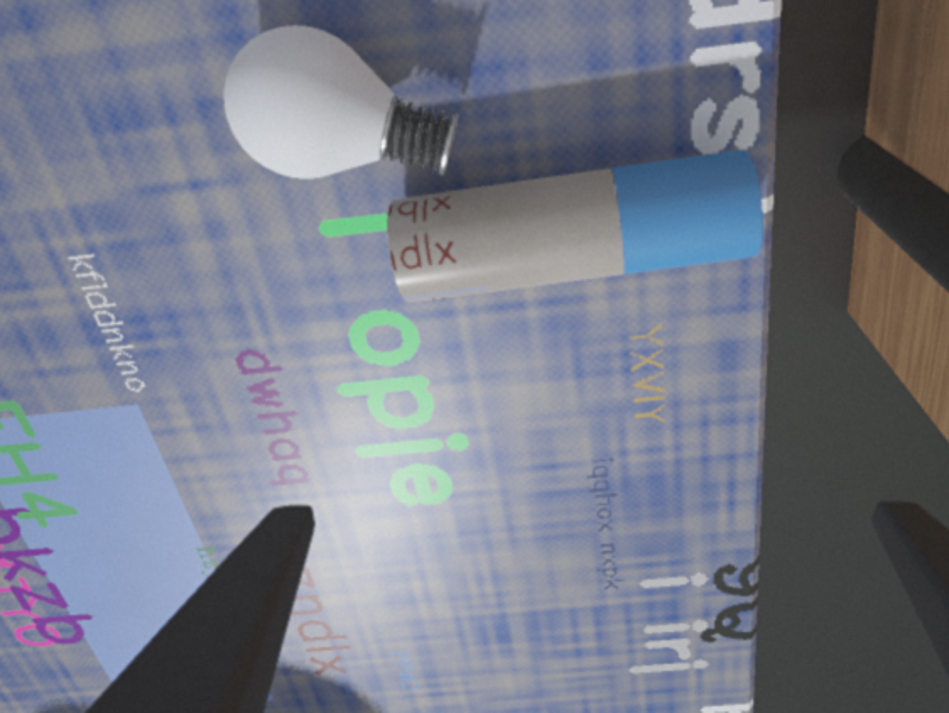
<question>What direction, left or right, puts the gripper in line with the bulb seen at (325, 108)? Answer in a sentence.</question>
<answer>From the hand's current position, the bulb seen at (325, 108) is to the left.</answer>
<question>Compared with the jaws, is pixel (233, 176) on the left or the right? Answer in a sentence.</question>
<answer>Aligning the TCP with pixel (233, 176) requires a shift to the left.</answer>
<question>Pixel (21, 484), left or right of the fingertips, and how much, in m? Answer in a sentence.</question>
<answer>The lateral move that lines the hand up with pixel (21, 484) is 0.140 meters left.</answer>
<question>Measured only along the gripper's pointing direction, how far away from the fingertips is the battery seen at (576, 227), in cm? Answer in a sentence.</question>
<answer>The remaining forward travel before the fingers are even with the battery seen at (576, 227) is 5.7 centimeters.</answer>
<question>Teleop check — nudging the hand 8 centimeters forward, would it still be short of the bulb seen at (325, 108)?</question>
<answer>no</answer>
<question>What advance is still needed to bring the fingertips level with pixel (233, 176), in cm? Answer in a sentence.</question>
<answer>In the gripper's forward direction, the gap from the tips to pixel (233, 176) measures 7.8 centimeters.</answer>
